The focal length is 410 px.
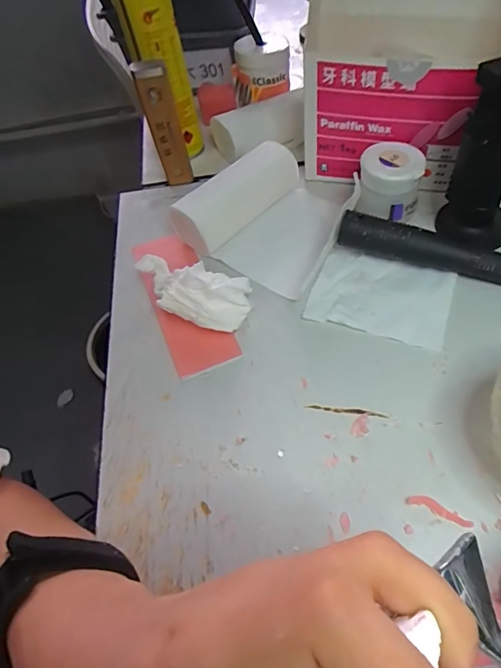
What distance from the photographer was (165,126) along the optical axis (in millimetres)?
367

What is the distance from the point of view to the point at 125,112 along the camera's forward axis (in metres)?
1.292

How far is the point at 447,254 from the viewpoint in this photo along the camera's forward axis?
297mm

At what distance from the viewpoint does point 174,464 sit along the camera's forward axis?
0.255 meters

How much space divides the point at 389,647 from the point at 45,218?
5.649 feet

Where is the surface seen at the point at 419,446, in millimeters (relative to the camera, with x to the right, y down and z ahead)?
(106, 71, 238)

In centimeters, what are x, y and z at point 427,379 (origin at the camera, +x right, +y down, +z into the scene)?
(12.2, 3.2, 26.3)

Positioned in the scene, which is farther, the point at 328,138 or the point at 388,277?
the point at 328,138

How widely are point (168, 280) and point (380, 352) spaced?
0.513 feet

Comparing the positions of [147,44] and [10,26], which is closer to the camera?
[147,44]

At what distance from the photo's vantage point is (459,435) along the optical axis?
238 mm

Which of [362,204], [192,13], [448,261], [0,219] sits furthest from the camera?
[0,219]

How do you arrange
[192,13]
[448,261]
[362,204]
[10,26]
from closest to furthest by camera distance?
[448,261]
[362,204]
[192,13]
[10,26]

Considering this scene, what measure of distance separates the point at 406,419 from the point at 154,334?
0.190m

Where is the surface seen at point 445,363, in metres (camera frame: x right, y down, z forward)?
(0.136, 0.022, 0.268)

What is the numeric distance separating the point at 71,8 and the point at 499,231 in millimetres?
768

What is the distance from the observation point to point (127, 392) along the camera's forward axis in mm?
289

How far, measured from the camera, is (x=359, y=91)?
1.051 feet

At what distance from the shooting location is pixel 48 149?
136.4cm

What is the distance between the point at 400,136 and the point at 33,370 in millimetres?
1478

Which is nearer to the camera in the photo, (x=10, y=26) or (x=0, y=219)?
(x=10, y=26)

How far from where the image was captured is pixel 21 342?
1.499 m

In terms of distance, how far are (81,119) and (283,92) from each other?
41.97 inches
